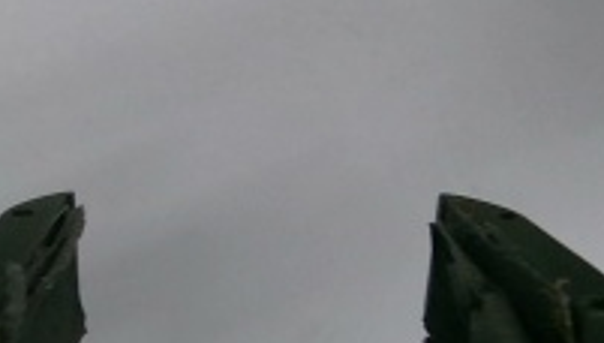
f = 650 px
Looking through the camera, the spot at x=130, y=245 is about 18.6 cm away.
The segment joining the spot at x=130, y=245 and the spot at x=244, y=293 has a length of 3.7 cm.
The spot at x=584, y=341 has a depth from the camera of 7.4 cm.
